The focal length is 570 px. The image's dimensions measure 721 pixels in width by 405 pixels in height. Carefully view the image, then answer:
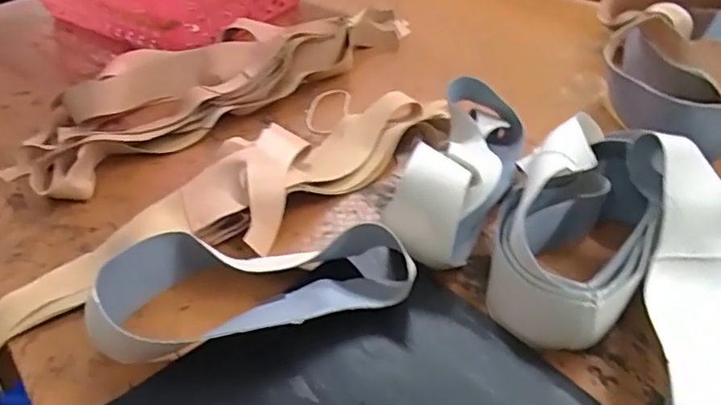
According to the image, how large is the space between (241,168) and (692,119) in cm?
43.1

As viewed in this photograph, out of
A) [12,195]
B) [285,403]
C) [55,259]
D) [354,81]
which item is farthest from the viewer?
[354,81]

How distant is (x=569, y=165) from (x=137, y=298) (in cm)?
36.5

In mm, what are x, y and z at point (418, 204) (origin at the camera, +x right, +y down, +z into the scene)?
(45, 2, 441)

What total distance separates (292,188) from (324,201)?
0.121 ft

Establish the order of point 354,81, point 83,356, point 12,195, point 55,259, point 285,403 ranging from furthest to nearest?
point 354,81 → point 12,195 → point 55,259 → point 83,356 → point 285,403

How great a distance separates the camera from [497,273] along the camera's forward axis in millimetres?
436

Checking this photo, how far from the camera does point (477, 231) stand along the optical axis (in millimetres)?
520

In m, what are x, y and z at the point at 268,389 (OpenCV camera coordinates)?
(-0.064, 0.129, 0.393)

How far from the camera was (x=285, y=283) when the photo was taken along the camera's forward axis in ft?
1.56

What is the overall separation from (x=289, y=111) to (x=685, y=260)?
0.44 meters

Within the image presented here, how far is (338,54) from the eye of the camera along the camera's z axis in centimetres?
71.5

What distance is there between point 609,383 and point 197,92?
525 mm

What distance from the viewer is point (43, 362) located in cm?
43.8

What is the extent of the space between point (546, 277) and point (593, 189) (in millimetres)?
128

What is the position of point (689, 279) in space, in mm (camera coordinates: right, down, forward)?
(232, 54, 400)

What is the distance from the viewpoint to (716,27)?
67.3 centimetres

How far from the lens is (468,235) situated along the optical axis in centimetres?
51.5

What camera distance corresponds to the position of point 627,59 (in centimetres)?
75.1

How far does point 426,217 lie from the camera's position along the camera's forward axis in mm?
444

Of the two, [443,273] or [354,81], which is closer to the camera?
[443,273]

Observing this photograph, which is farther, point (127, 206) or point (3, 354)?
point (127, 206)
